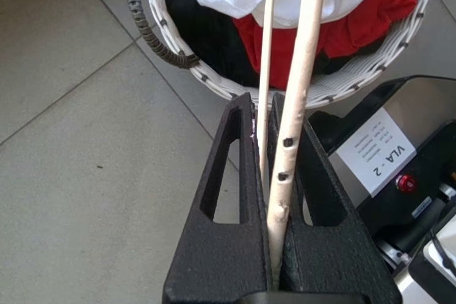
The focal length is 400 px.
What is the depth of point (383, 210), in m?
0.64
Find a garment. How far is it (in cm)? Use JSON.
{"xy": [354, 31], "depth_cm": 50.8}
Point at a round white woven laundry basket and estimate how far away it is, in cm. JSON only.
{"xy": [335, 86], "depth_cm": 53.7}
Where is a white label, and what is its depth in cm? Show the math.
Position in the image: (375, 152)
Edges: (354, 173), (400, 130)
Apparent size = √((400 - 354)² + (173 - 130)²) = 63 px
Actual size ≈ 10.3 cm
Distance = focal length · actual size / apparent size = 400 · 10.3 / 63 = 65.4 cm
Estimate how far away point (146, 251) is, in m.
0.81
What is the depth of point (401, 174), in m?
0.64
